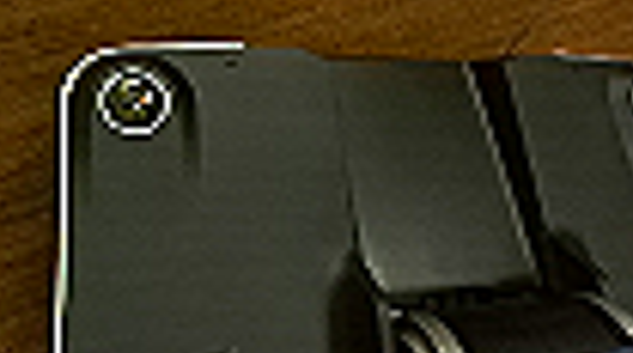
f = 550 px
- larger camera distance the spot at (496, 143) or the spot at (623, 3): The spot at (623, 3)
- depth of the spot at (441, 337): 37.7 cm
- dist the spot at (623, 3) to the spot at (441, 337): 71.3 cm
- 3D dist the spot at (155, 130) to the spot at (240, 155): 7.0 cm
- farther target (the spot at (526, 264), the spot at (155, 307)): The spot at (526, 264)
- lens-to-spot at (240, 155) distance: 45.0 cm
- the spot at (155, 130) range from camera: 43.6 cm
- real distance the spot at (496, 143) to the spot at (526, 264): 12.3 cm
